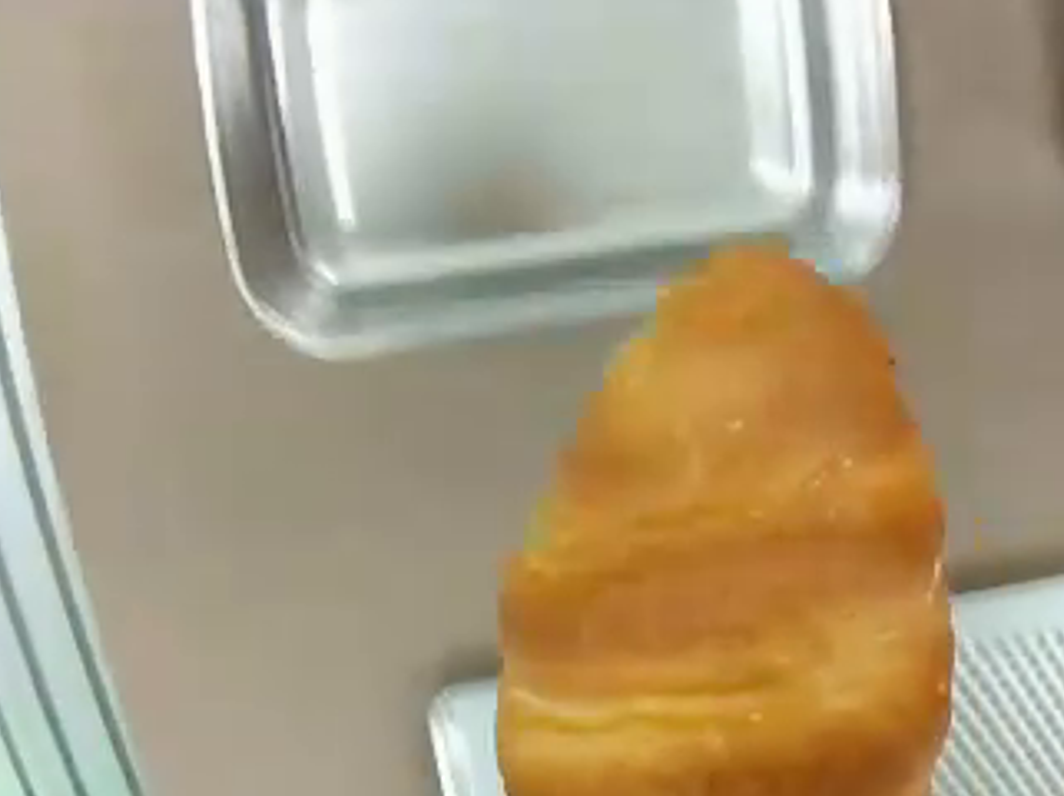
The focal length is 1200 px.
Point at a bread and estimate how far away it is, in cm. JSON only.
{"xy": [727, 628], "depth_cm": 11.0}
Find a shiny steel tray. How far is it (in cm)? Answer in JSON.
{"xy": [505, 81], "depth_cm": 34.4}
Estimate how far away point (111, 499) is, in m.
0.36
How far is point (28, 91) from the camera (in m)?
0.32
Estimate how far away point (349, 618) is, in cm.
39.4
